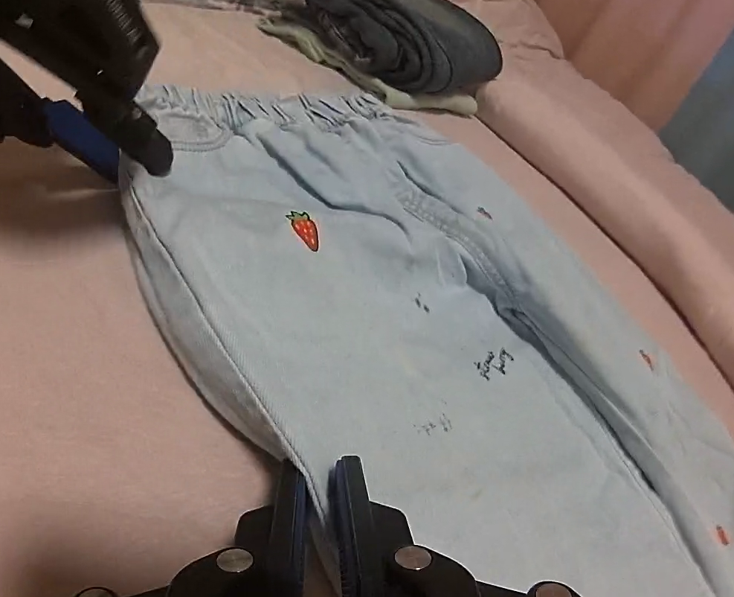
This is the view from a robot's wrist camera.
The depth offset of point (295, 57) relative to point (416, 160) is 0.13 m.
From the viewpoint of this photo, point (290, 214) is 0.20 m away.
Of the two, point (404, 525) and point (591, 159), the one nearest the camera is point (404, 525).
